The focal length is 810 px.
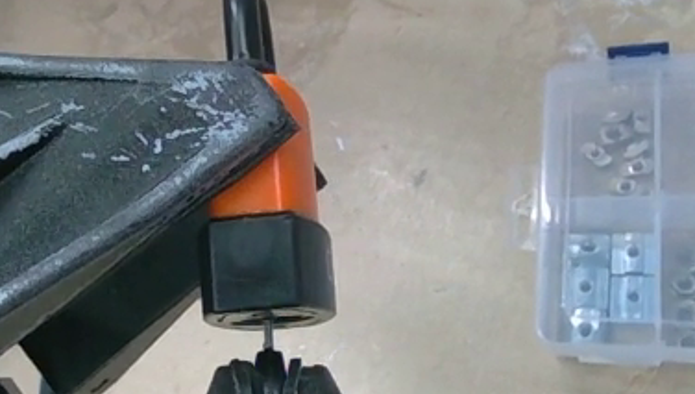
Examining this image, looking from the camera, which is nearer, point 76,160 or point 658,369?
point 76,160

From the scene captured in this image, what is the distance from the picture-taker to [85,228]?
12.4 centimetres

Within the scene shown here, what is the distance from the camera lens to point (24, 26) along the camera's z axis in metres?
0.591

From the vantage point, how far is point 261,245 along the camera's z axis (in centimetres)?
13.1

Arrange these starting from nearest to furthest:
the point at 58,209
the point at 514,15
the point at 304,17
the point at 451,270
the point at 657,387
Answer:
1. the point at 58,209
2. the point at 657,387
3. the point at 451,270
4. the point at 514,15
5. the point at 304,17

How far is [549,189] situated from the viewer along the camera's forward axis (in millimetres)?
365

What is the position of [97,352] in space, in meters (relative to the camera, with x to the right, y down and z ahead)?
(-0.056, 0.034, 0.174)

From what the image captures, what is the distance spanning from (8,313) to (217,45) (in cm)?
42.1

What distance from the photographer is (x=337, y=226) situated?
0.441m

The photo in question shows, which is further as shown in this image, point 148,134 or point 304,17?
point 304,17

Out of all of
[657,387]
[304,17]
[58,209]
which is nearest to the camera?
[58,209]

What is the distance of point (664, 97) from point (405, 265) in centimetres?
14.6

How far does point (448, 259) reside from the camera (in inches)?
16.25

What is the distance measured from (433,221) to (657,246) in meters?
0.117

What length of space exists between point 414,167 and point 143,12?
239 mm

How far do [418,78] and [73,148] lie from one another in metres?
0.345

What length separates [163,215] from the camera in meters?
0.125

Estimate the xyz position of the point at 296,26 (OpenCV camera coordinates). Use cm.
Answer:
(-3.2, -10.5, 50.0)

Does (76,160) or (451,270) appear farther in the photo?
(451,270)

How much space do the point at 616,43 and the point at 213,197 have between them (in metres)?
0.341

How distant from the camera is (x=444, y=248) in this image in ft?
1.363

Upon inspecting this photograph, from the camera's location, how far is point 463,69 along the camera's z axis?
449 millimetres

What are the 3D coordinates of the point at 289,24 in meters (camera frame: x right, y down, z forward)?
(-0.037, -0.107, 0.503)
